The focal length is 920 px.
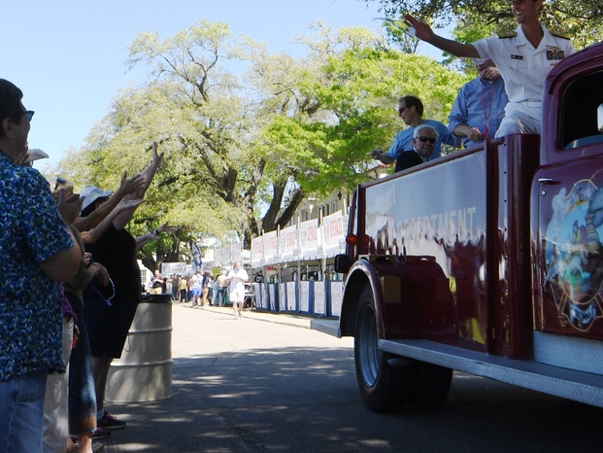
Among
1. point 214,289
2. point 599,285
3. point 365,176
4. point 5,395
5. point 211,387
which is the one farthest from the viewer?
point 214,289

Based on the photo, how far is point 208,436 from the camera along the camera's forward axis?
674 cm

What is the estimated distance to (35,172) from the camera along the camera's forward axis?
297 cm

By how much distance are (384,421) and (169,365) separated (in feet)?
8.09

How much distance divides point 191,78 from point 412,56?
52.6 feet

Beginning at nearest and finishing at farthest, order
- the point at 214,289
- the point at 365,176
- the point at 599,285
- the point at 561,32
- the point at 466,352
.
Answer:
1. the point at 599,285
2. the point at 466,352
3. the point at 561,32
4. the point at 365,176
5. the point at 214,289

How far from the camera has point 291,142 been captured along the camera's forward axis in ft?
132

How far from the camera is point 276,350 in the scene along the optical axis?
48.1 feet

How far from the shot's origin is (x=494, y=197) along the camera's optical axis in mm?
5898

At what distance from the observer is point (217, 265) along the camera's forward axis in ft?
168

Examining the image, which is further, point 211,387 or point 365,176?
point 365,176

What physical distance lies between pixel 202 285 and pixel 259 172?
6.98 metres

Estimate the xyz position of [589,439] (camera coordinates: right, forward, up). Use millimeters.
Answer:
(1937, 6362, -1432)

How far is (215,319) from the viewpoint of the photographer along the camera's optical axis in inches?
1126

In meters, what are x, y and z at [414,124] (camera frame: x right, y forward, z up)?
(1.07, 8.83, 0.97)

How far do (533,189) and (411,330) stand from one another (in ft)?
6.59

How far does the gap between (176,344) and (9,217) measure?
14.0 meters

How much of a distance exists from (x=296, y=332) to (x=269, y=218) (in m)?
32.1

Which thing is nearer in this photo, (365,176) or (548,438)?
(548,438)

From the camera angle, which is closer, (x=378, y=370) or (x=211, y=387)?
(x=378, y=370)

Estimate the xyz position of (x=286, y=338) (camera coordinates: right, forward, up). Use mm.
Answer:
(-282, 17715, -2139)

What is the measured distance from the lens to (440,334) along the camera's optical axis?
678 centimetres

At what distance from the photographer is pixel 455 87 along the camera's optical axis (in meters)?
35.2
